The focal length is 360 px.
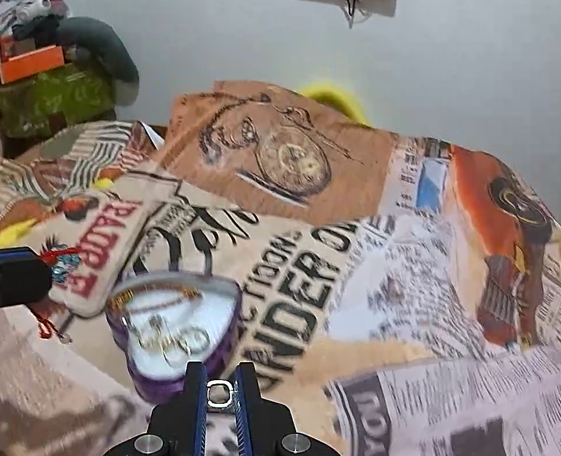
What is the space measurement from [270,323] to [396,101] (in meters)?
1.235

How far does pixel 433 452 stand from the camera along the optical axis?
0.602 feet

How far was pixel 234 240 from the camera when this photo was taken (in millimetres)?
356

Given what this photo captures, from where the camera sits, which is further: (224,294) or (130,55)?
(130,55)

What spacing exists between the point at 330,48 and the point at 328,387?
51.72 inches

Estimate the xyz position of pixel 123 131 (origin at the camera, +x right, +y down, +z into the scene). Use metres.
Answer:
(-0.443, -0.297, 0.957)

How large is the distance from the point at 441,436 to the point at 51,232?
390 millimetres

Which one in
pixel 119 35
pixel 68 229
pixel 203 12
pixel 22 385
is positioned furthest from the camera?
pixel 119 35

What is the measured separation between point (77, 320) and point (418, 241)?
1.138 feet

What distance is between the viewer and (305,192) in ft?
1.822

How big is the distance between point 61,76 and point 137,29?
412 millimetres

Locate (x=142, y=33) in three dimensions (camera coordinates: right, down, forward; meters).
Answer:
(-0.573, -0.924, 1.394)

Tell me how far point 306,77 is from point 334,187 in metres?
0.922

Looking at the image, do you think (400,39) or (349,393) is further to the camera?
(400,39)

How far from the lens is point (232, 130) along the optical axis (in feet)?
1.847

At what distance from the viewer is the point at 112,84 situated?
1.541 meters

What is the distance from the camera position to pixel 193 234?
1.135ft

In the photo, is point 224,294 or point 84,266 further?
point 84,266

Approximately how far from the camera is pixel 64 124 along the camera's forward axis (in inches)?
41.30

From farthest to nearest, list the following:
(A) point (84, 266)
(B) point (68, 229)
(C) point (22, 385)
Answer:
(B) point (68, 229) → (A) point (84, 266) → (C) point (22, 385)

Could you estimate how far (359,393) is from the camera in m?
0.200

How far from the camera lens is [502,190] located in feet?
1.894

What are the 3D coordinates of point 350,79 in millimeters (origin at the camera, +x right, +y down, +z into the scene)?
(287, -575, 1283)
